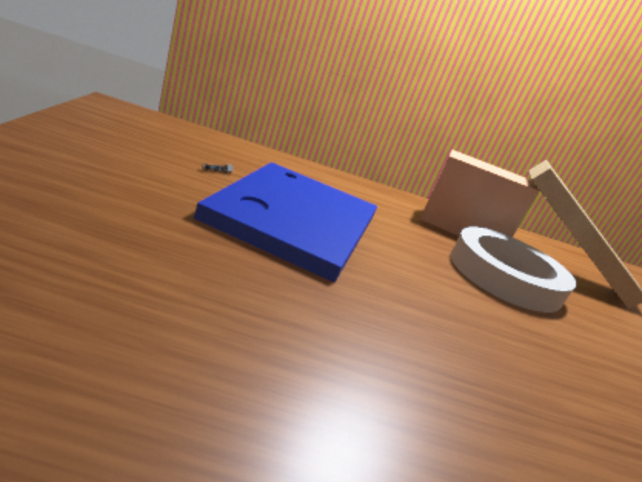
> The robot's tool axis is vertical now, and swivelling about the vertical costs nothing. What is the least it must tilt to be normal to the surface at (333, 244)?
0°
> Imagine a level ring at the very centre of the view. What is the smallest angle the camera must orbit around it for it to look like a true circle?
65°
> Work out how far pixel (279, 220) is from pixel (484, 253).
8 inches
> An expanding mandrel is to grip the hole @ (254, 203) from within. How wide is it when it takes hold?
1 inch
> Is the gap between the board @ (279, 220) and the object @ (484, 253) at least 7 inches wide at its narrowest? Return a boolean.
false
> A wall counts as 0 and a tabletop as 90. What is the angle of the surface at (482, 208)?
0°
